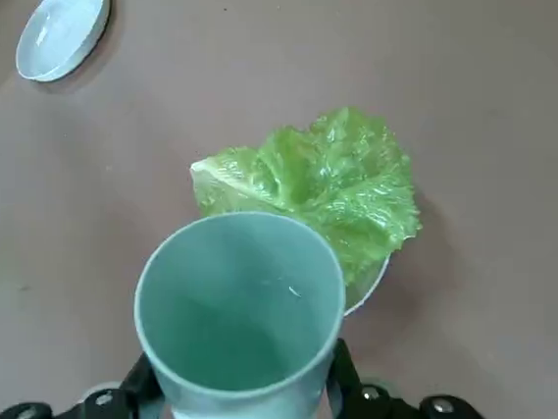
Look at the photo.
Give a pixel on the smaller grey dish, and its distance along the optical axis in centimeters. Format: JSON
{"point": [373, 284], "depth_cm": 22.6}
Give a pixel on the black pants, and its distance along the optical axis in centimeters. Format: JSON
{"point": null, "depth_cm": null}
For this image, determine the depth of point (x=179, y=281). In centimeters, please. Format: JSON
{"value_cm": 14.0}
